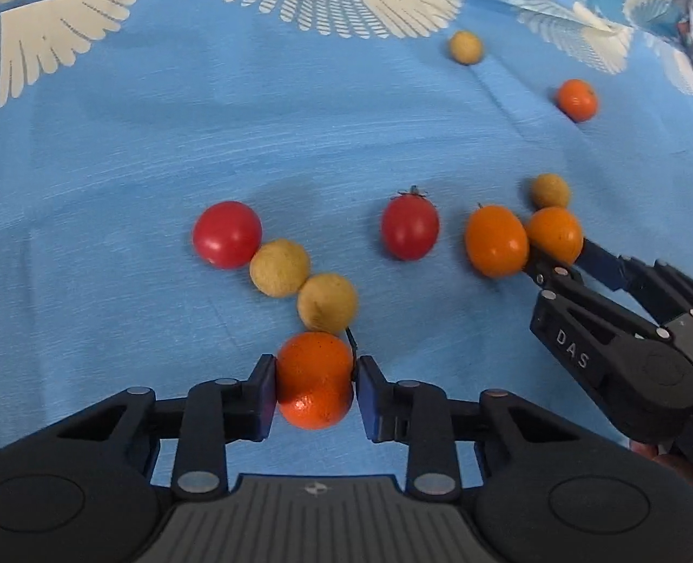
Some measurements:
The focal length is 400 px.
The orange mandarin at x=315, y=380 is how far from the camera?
The camera is separated from the orange mandarin at x=315, y=380 by 13.2 cm.
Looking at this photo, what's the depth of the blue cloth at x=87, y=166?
As far as I can tell, the blue cloth at x=87, y=166 is 17.3 cm from the camera.
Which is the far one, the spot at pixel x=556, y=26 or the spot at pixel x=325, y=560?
Comparing how far the spot at pixel x=556, y=26 and the spot at pixel x=325, y=560 are from the camera, the farther is the spot at pixel x=556, y=26.
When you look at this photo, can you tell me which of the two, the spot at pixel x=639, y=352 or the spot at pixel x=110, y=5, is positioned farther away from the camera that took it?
When the spot at pixel x=639, y=352 and the spot at pixel x=110, y=5 are compared by camera distance, the farther is the spot at pixel x=110, y=5.
